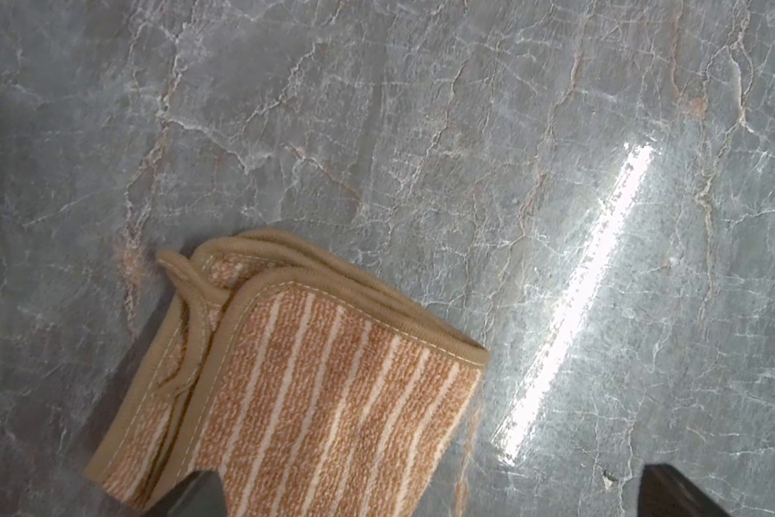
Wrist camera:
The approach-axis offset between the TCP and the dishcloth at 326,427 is 7cm.
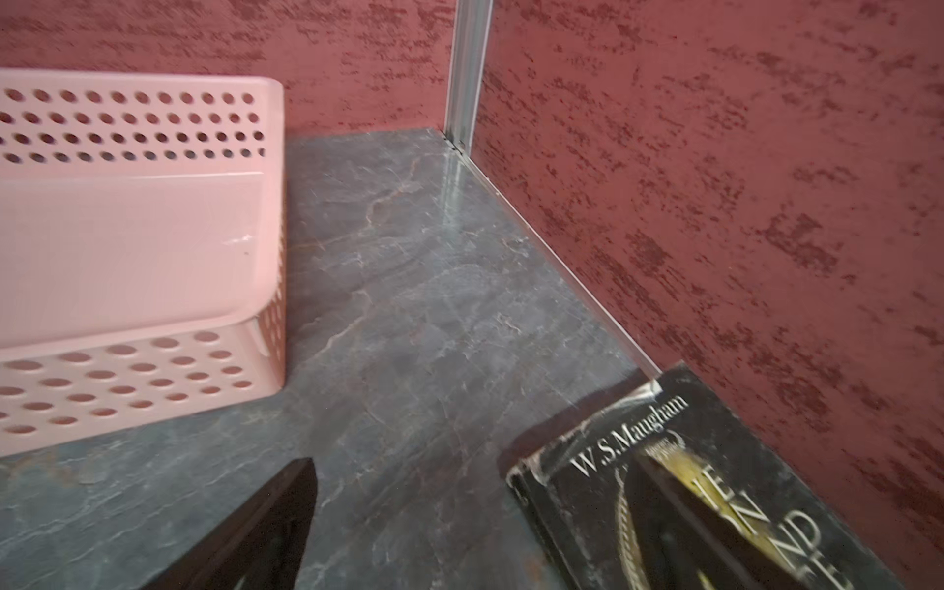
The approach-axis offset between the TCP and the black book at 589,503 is 5cm.
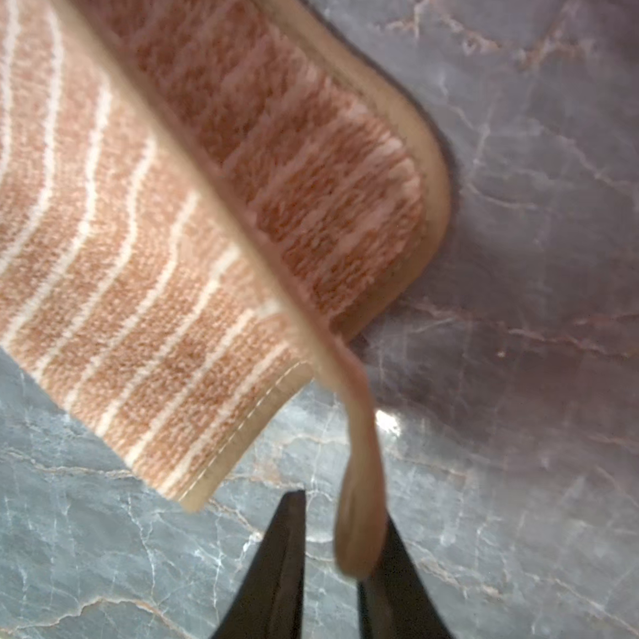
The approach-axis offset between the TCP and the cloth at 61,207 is 4cm.
